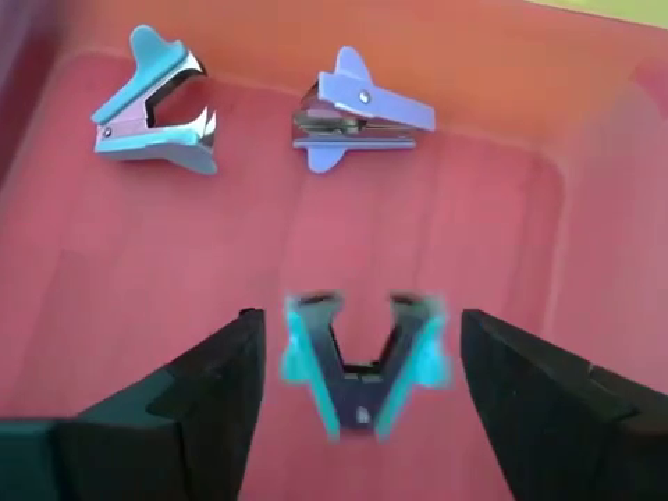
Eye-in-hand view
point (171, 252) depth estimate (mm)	186
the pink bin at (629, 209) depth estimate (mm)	149
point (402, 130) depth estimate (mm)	182
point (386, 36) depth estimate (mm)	158
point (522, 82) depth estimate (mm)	163
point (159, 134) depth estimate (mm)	173
